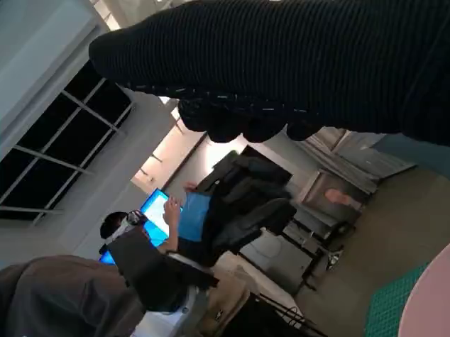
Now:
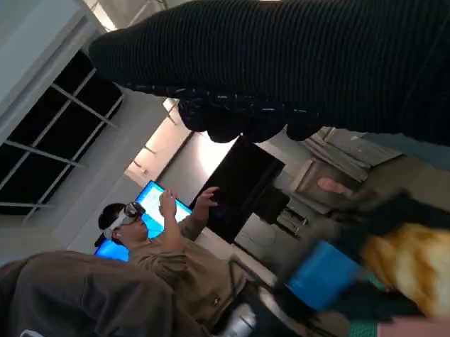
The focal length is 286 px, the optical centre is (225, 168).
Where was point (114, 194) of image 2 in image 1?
[120, 201]
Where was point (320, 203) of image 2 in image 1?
[327, 215]
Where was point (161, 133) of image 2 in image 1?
[168, 141]
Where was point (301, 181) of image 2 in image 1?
[308, 192]
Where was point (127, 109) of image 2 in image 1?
[135, 117]
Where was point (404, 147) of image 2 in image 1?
[416, 158]
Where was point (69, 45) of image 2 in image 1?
[81, 53]
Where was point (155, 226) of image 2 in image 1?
[158, 235]
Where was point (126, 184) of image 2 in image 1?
[132, 191]
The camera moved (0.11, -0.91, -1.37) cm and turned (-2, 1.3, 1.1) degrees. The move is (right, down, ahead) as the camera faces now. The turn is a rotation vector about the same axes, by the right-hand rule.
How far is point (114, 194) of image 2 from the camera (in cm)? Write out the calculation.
Match in image 1: (120, 201)
Lens distortion: small
Corrected for the turn = (120, 201) rotated by (2, -1.3, -1.1) degrees = (114, 193)
Parallax in y = 193 - 194 = -1 px, too small to triangulate
Estimated depth ~ 351.9 cm
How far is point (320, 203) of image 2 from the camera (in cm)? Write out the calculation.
Match in image 1: (327, 215)
Lens distortion: small
Corrected for the turn = (327, 215) rotated by (2, -1.3, -1.1) degrees = (320, 203)
Parallax in x = 320 - 320 = 0 px, too small to triangulate
Estimated depth ~ 348.9 cm
